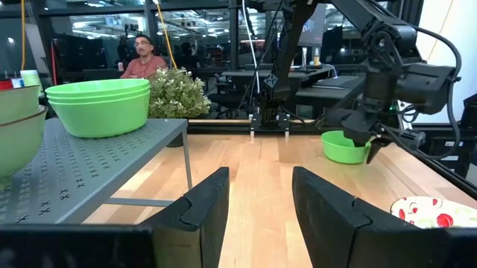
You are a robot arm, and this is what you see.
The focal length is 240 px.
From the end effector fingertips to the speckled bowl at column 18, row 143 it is 170 mm.
